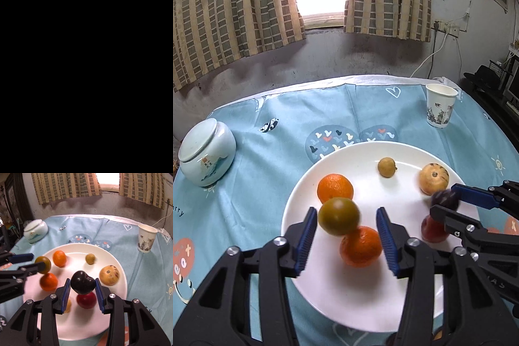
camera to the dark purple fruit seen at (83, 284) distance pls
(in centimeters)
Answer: About 9.8 cm from the camera.
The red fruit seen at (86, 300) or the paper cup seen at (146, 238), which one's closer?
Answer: The red fruit is closer.
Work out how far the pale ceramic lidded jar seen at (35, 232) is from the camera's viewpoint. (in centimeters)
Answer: I'd estimate 30.7 cm.
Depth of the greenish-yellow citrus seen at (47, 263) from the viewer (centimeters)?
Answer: 16.0 cm, roughly.
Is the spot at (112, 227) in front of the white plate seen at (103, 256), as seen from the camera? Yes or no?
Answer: no
